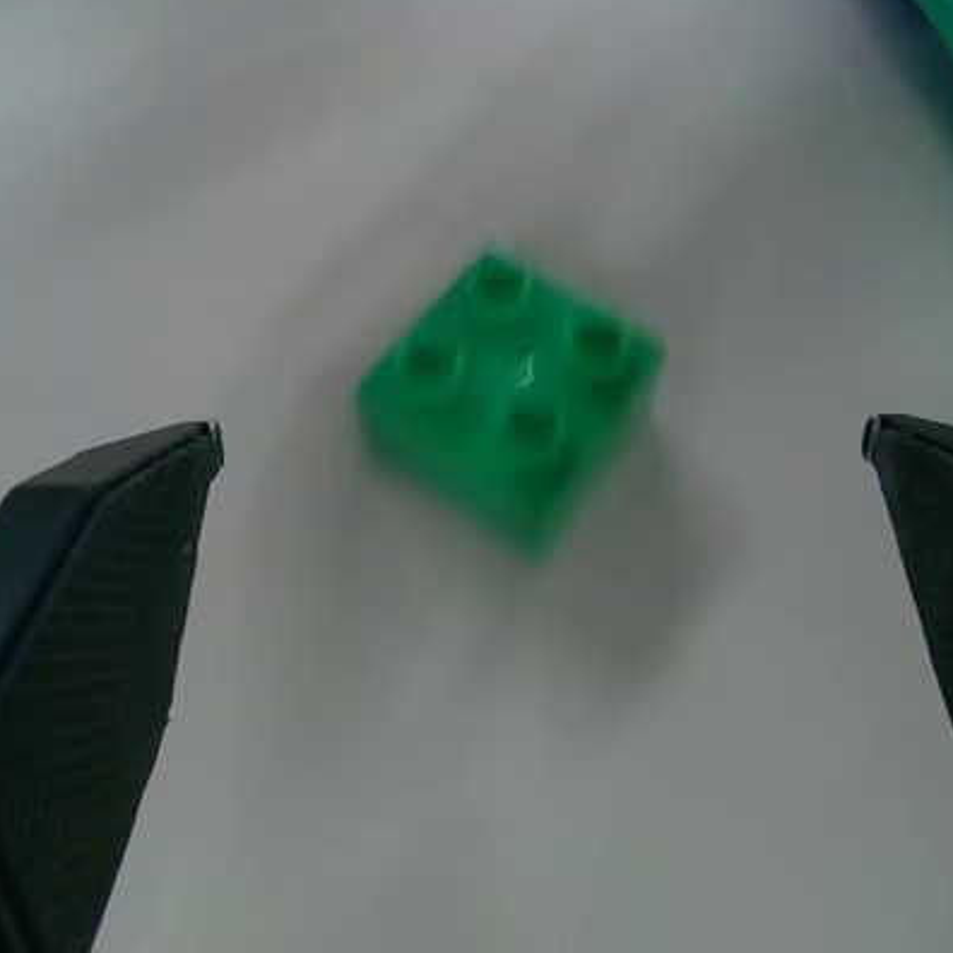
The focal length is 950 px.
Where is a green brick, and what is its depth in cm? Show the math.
Location: (506, 398)
Opposite edges: (412, 326), (608, 457)
Size in pixels = √((608 − 412)² + (457 − 326)²) = 236 px
Physical size ≈ 3.3 cm
Distance = focal length × physical size / size in pixels = 950 × 3.3 / 236 = 13.3 cm
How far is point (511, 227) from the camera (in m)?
0.18
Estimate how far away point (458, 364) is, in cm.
13.0
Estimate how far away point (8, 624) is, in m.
0.06
